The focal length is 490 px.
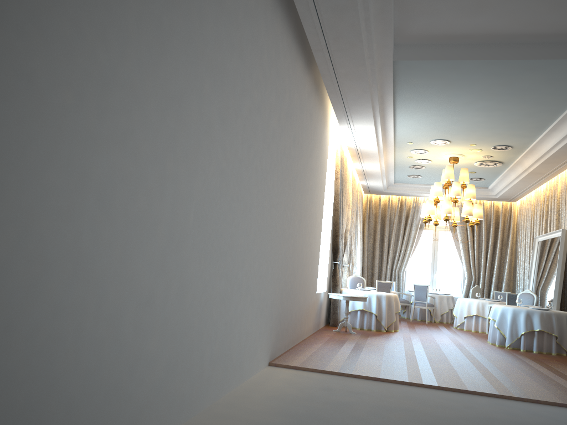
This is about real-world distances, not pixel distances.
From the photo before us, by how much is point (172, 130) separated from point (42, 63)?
121 centimetres

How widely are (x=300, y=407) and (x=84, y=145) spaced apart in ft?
10.3

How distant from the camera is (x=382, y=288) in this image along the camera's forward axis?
12.9 metres

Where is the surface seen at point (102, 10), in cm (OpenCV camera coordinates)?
(-88, -99, 240)

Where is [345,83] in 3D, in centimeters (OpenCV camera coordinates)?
(95, -196, 748)

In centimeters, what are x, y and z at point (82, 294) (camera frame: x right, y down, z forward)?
(-98, 40, 239)

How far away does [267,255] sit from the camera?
5764mm

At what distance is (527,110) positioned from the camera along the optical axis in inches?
340

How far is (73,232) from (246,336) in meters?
3.12

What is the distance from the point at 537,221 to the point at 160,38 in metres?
13.5

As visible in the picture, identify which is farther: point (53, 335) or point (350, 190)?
point (350, 190)

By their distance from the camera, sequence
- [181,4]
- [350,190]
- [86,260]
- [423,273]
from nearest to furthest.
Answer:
[86,260] → [181,4] → [350,190] → [423,273]

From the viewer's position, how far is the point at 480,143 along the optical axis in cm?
1081

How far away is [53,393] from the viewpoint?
7.31 ft

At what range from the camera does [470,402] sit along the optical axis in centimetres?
522

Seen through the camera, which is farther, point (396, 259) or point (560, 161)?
point (396, 259)

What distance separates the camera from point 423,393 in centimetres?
543

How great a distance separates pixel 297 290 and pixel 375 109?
138 inches

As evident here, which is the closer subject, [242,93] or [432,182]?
[242,93]

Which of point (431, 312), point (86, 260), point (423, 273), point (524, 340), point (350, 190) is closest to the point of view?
point (86, 260)

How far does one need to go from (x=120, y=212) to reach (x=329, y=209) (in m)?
8.65

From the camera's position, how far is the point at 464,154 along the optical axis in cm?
1189

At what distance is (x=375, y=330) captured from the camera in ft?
35.5
